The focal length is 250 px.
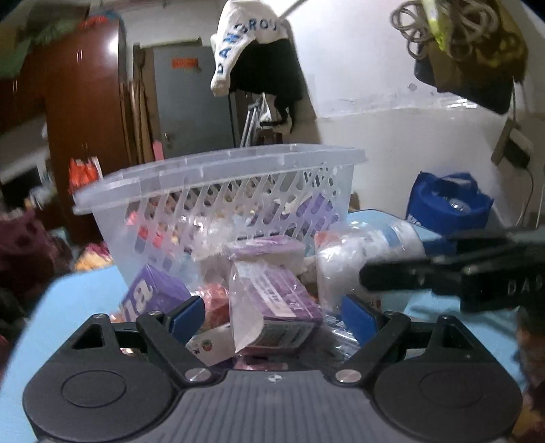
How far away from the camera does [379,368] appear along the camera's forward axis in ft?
0.218

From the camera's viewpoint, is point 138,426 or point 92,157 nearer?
point 138,426

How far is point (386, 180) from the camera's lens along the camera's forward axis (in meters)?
0.884

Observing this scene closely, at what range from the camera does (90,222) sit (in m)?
1.907

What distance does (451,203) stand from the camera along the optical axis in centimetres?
58.7

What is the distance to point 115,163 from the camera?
1.867 metres

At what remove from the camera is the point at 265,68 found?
107.1cm

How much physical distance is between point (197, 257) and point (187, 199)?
0.052m

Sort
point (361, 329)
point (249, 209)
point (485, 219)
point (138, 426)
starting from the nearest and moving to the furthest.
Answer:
1. point (138, 426)
2. point (361, 329)
3. point (249, 209)
4. point (485, 219)

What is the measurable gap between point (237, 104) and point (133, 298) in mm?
2790

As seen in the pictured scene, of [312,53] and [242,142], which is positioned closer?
[312,53]

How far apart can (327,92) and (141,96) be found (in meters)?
2.115

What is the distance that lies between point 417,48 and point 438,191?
417 millimetres

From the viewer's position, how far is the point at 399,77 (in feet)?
2.151

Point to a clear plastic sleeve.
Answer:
[276,307]

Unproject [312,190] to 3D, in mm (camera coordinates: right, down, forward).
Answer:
(38, -48, 231)

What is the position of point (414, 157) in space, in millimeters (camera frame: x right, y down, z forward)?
(481, -286, 729)

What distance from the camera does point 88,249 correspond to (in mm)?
1027
